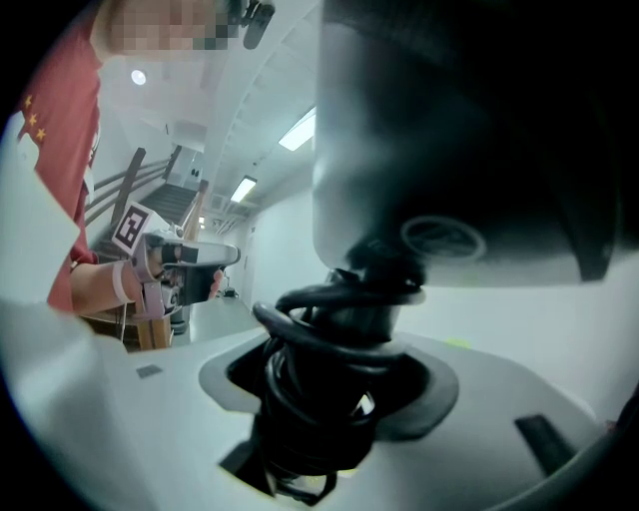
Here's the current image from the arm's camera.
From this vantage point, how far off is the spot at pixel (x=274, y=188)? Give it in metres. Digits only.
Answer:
2.68
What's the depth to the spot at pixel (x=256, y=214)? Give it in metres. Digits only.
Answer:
3.20
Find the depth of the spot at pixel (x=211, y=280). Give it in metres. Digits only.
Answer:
0.21
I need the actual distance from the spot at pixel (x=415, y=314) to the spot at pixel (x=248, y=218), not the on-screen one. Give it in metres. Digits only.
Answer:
3.97
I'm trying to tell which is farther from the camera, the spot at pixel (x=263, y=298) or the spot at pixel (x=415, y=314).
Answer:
spot at pixel (x=263, y=298)
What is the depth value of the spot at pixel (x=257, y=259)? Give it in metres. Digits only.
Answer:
2.65
